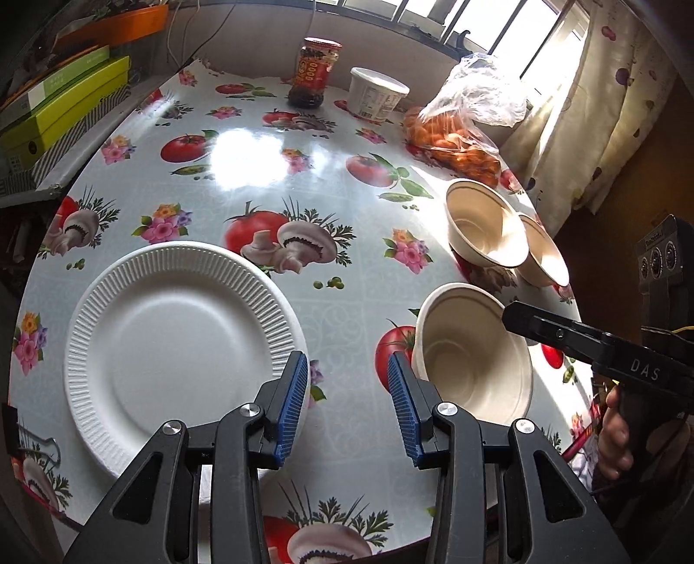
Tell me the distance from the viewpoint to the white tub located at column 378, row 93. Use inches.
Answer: 14.9 inches
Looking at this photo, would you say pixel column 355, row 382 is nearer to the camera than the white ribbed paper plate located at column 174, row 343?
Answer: no
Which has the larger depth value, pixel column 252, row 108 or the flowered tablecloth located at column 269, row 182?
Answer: pixel column 252, row 108
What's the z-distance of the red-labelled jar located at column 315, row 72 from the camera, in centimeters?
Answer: 32.9 centimeters
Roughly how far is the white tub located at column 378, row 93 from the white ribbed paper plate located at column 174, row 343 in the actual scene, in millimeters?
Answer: 483 millimeters
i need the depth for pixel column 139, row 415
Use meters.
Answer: 0.118 meters
